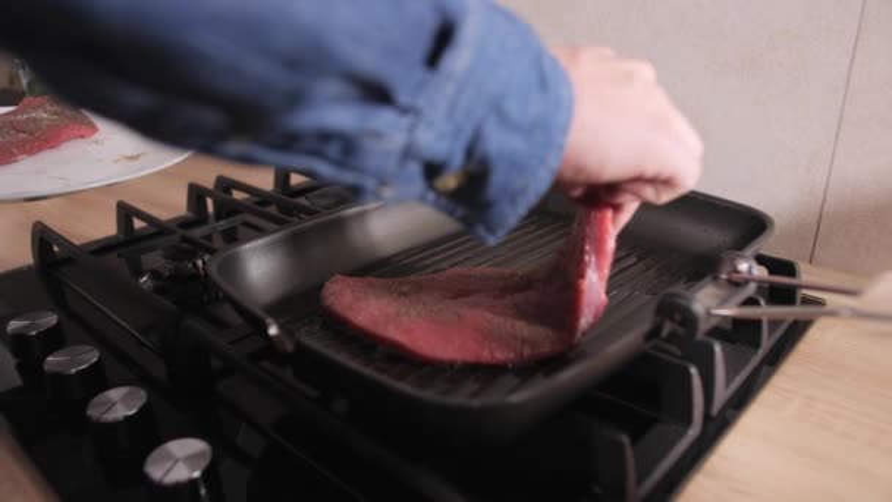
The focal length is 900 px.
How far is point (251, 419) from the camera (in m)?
0.47
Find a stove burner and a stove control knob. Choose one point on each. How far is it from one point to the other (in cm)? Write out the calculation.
Stove burner: at (179, 276), depth ≈ 57.1 cm
Stove control knob: at (122, 424), depth ≈ 43.3 cm
Gap across the image ≈ 6.9 cm
Depth gap = 57.1 - 43.3 = 13.8 cm
Straight-line distance = √(gap across the image² + depth gap²) = √(6.9² + 13.8²) = 15.4 cm
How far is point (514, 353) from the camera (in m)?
0.46
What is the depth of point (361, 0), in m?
0.31
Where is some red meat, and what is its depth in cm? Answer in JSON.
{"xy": [486, 304], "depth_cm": 50.7}
